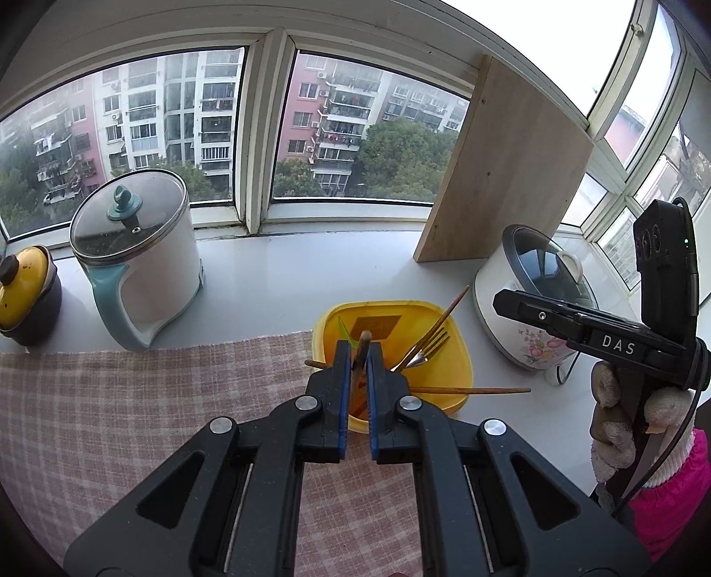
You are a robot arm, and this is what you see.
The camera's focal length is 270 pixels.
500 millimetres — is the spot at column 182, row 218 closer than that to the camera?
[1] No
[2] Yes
2
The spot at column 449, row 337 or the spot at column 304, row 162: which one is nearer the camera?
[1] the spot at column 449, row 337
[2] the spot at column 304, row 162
1
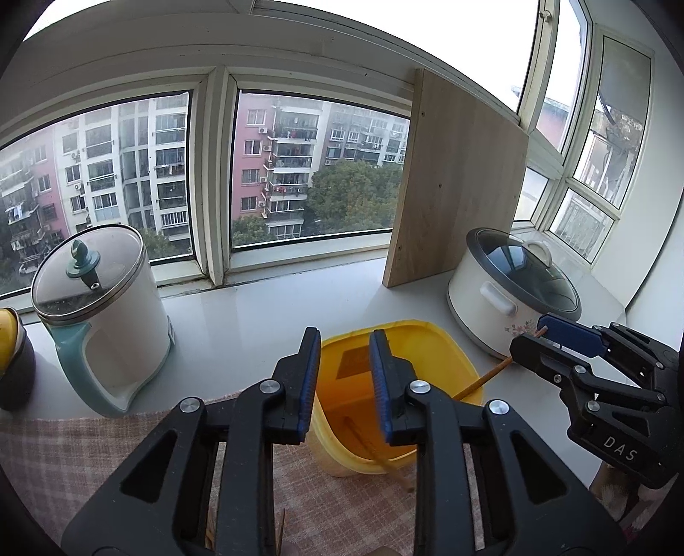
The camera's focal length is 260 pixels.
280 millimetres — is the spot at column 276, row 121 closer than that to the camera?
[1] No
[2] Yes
1
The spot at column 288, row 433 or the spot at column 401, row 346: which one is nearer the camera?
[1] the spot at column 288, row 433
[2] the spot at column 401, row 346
1
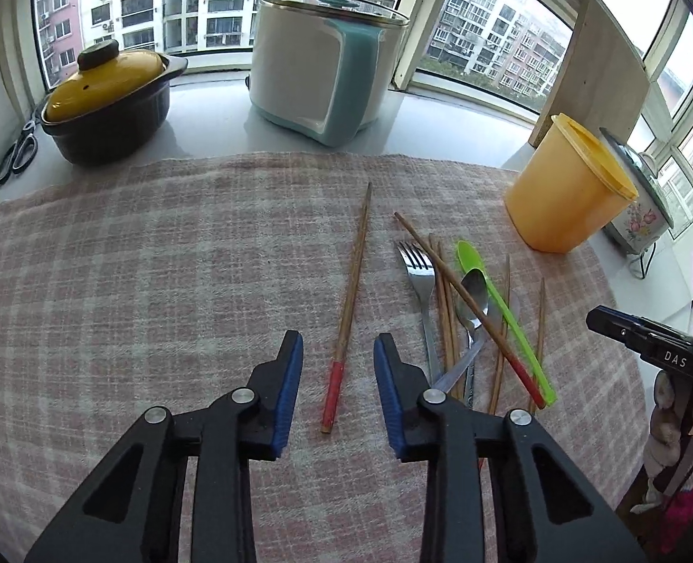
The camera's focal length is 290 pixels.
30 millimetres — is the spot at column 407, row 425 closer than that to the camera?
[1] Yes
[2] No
2
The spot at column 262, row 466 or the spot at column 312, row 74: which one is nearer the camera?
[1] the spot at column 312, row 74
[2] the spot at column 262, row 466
2
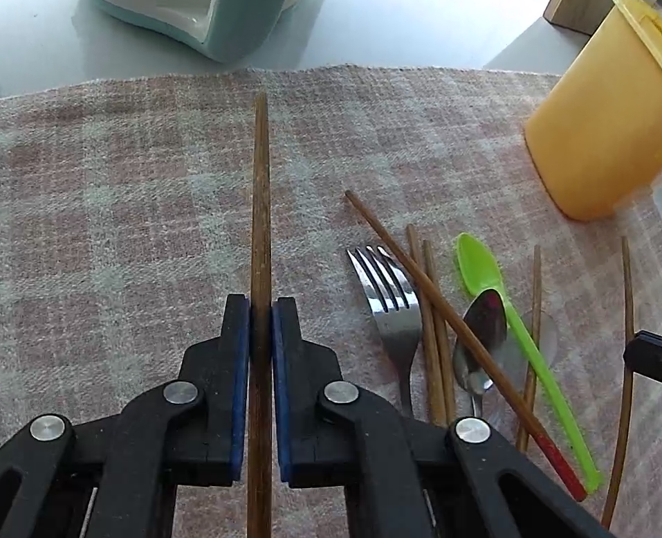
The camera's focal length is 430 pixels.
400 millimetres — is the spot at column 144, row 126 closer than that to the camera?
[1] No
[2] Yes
2
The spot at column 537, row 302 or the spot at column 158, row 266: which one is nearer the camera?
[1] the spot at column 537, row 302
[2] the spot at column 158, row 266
2
